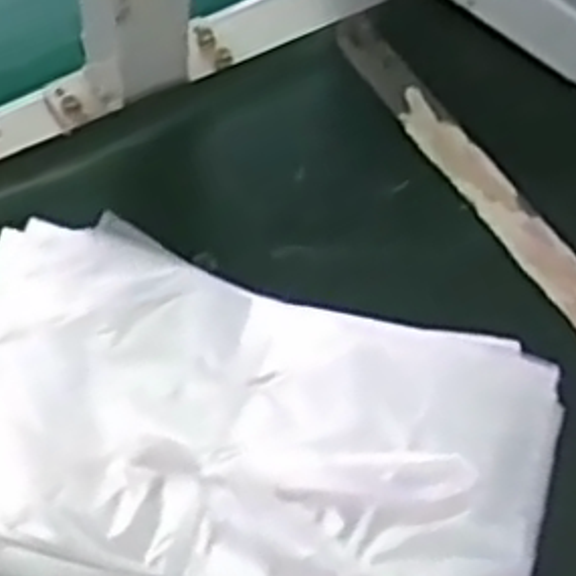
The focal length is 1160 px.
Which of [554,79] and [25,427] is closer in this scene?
[25,427]

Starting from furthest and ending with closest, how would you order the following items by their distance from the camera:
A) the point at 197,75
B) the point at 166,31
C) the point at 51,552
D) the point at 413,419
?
the point at 197,75, the point at 166,31, the point at 413,419, the point at 51,552

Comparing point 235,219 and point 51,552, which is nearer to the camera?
point 51,552

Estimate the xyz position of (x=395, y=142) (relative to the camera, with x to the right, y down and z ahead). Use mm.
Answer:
(55, -74, 618)

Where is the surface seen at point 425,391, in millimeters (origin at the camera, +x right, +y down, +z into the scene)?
(56, 42, 474)

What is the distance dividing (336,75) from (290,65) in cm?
2.6

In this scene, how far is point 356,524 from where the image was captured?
0.443m

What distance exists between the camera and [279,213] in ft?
1.913

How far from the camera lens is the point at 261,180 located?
594 millimetres

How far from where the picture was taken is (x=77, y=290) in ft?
1.540

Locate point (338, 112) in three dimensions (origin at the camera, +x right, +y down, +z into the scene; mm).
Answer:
(26, -91, 626)

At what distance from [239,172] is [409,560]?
23.4 cm

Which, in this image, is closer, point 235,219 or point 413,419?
point 413,419

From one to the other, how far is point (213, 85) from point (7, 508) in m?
0.279

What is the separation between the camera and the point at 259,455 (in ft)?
1.455

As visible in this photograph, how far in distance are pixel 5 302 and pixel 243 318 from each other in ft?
0.319

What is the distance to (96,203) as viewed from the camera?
1.832ft

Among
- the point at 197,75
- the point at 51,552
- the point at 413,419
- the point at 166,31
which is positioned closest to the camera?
the point at 51,552

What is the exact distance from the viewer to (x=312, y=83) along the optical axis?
2.063ft

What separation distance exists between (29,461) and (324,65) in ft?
0.986

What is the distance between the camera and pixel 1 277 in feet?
1.533

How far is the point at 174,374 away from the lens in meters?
0.455

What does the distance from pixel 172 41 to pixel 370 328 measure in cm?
18.4
